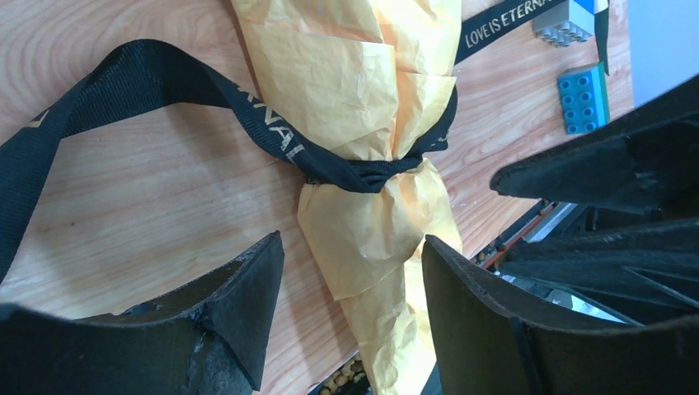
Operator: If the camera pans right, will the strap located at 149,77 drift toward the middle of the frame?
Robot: no
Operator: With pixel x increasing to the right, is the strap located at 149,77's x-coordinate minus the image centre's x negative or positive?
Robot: negative
